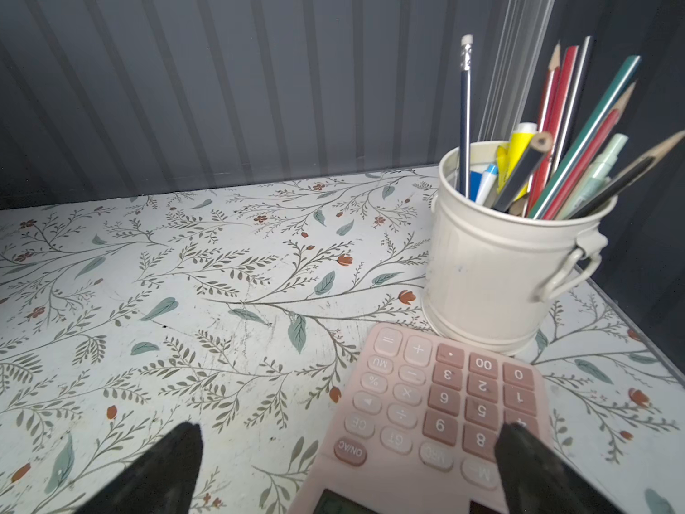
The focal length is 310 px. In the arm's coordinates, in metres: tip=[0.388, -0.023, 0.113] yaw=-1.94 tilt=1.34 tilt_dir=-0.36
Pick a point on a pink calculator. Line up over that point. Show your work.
Pink calculator: pixel (443, 400)
Where the gripper would land: (351, 509)
Offset right in the picture ≈ 0.057 m
Offset up in the picture ≈ 0.052 m
Picture right, in the arm's axes = (cos(yaw), sin(yaw)) = (cos(-1.94), sin(-1.94)) = (-0.361, -0.933)
Picture up, in the arm's axes = (-sin(yaw), cos(yaw)) = (0.933, -0.361)
Move = offset right · picture right + offset up · picture up = 0.057 · (-0.361, -0.933) + 0.052 · (0.933, -0.361) = (0.028, -0.072) m
Goal = tip + move = (0.388, -0.023) + (0.028, -0.072) = (0.416, -0.095) m
Distance to move = √(0.028² + (-0.072)²) = 0.077 m
Lined up to begin with (within 0.02 m)? 0.077 ≥ 0.02, so no
